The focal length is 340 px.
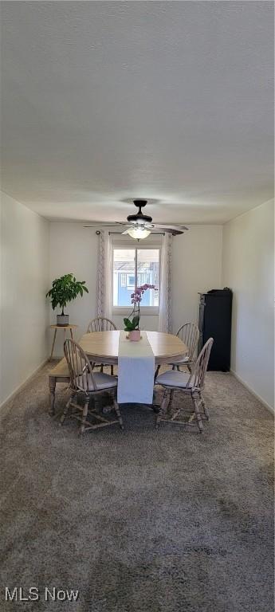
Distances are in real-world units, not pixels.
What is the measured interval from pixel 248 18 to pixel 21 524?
2.58m

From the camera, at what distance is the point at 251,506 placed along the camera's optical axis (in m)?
2.16

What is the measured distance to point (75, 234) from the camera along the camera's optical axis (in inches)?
229

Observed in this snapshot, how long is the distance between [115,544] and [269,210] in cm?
346

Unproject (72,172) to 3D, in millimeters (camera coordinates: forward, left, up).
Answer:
(2867, 548, 1120)

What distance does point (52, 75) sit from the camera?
146 cm

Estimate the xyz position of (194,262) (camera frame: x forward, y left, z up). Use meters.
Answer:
(5.91, -0.98, 0.75)

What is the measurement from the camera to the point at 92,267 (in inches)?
231

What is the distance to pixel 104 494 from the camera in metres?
2.26

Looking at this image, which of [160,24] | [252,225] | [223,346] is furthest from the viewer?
[223,346]

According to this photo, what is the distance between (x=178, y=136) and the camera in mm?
2090

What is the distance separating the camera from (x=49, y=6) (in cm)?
109

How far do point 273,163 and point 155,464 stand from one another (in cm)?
244

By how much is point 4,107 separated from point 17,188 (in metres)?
1.78

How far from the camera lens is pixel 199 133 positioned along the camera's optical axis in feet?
6.67

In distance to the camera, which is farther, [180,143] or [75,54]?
[180,143]

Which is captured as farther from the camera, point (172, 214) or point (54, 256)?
point (54, 256)

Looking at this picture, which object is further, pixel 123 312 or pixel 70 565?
pixel 123 312

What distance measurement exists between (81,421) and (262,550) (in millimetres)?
1777

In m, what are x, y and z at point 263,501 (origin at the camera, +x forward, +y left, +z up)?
(2.21, -0.81, -1.27)

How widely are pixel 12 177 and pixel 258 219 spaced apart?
280 centimetres

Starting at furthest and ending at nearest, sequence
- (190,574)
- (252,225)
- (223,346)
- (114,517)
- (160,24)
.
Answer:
(223,346)
(252,225)
(114,517)
(190,574)
(160,24)

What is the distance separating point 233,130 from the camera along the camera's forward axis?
1979 mm
